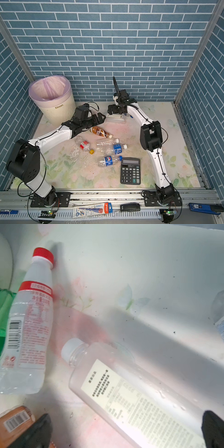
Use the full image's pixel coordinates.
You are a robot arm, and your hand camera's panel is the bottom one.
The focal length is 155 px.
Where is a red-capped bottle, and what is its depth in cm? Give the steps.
Pixel: (34, 321)
Opposite edges: (15, 393), (50, 251)
Size in the image = sqrt((50 - 15)^2 + (393 - 251)^2) = 146 px
Actual size: about 20.2 cm
Depth = focal length * actual size / size in the image = 155 * 20.2 / 146 = 21.4 cm
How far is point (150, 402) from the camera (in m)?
0.134
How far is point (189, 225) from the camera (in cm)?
20.8
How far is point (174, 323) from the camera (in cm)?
19.5
